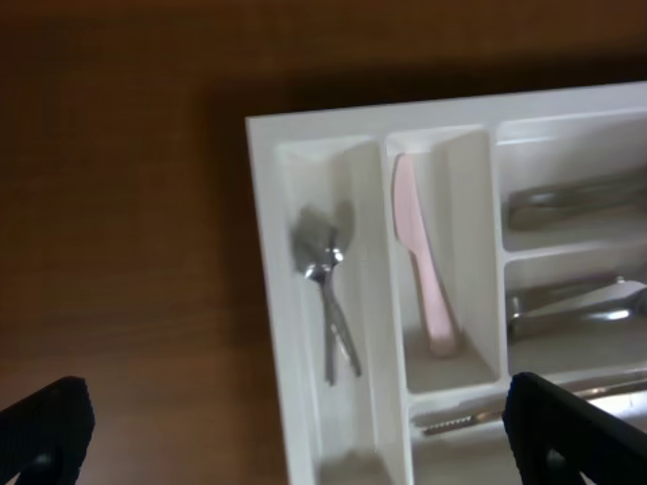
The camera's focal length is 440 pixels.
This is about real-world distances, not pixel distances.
Measured point to point, the spot at pixel [105, 286] and the spot at pixel [390, 406] are 10 in apart.
Looking through the camera, the spot at pixel [105, 286] is about 14 in away.
The camera is separated from the spot at pixel [167, 354] by 14 in.
In this image, the depth of the spot at pixel [592, 147] is roughly 15 in.
The spot at pixel [7, 248] has a depth from the camera of 13 in.
The camera sees the spot at pixel [271, 47] at a depth of 14 in.
